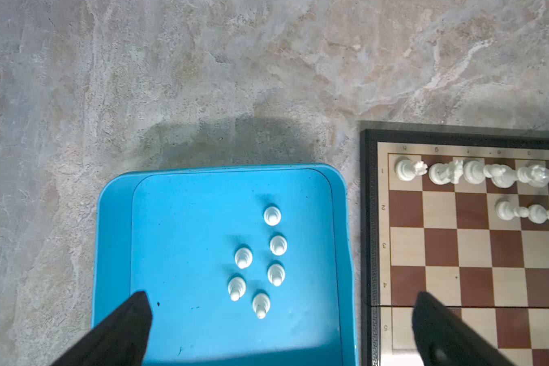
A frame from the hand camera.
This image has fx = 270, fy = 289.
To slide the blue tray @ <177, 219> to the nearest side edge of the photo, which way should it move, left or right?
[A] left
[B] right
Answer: A
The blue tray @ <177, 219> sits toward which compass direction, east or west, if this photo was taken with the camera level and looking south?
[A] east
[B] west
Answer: A
